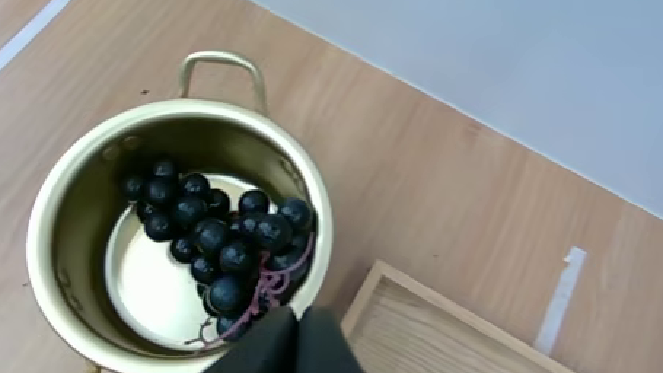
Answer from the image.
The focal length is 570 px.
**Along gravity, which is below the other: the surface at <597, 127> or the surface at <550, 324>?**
The surface at <550, 324>.

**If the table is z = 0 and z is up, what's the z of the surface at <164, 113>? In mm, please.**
65 mm.

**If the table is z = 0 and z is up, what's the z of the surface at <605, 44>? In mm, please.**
132 mm.

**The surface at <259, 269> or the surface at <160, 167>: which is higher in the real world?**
The surface at <259, 269>.

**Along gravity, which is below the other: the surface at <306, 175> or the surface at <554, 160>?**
The surface at <554, 160>.

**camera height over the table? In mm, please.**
383 mm.

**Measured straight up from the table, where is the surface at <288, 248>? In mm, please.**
70 mm.

